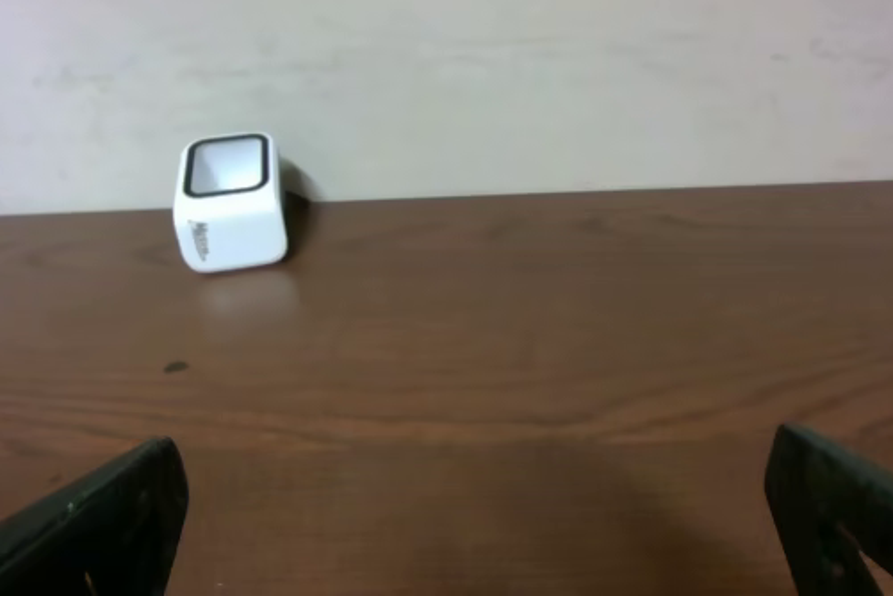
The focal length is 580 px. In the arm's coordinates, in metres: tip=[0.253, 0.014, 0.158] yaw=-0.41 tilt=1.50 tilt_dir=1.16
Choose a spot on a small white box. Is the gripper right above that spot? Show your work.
Small white box: at (230, 197)
Spot straight below the gripper: below the image
Error right in the image ≈ -0.200 m
Error up in the image ≈ 0.377 m
Image right, in the arm's axes = (cos(yaw), sin(yaw)) = (cos(-0.41), sin(-0.41)) = (0.917, -0.399)
Image up, in the arm's axes = (-sin(yaw), cos(yaw)) = (0.399, 0.917)
Move = error right * image right + error up * image up = -0.200 * (0.917, -0.399) + 0.377 * (0.399, 0.917) = (-0.033, 0.426) m
Goal = tip + move = (0.253, 0.014) + (-0.033, 0.426) = (0.220, 0.440) m
Distance to move = sqrt((-0.033)^2 + 0.426^2) = 0.427 m
Lined up (within 0.02 m)? 0.427 >= 0.02, so no
